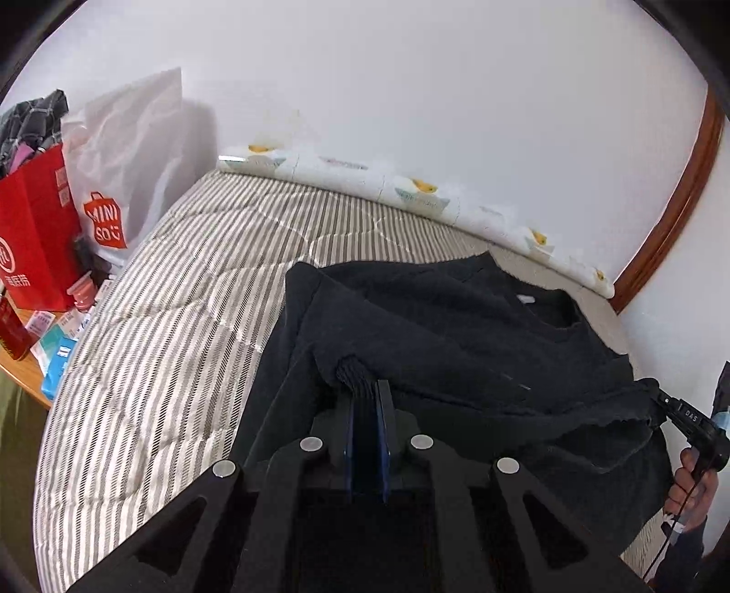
Please report the distance between the lens and the point at [263, 479]. Report lengths in millimetres. No need to be exact. Leave out the unit.
Answer: 66
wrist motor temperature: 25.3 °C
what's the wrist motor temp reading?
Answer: The wrist motor is at 25.3 °C.
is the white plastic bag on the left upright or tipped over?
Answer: standing upright
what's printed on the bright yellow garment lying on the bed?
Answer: the garment is black, not yellow
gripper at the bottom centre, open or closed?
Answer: It looks closed on the dark fabric.
